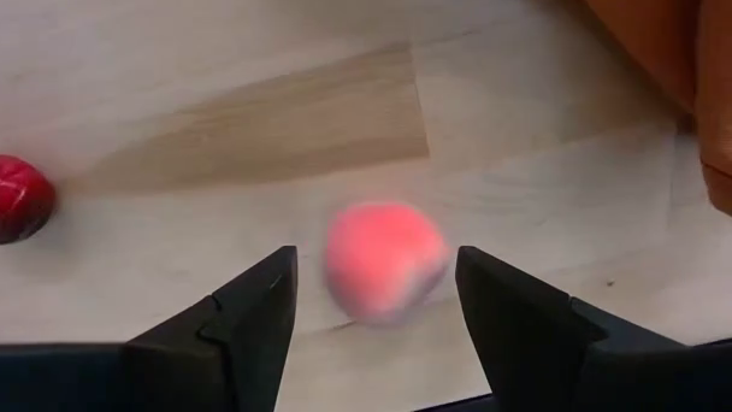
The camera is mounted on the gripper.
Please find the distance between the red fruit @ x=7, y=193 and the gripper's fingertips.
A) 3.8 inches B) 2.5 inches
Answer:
A
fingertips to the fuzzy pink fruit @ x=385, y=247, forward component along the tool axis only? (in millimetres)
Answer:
11 millimetres
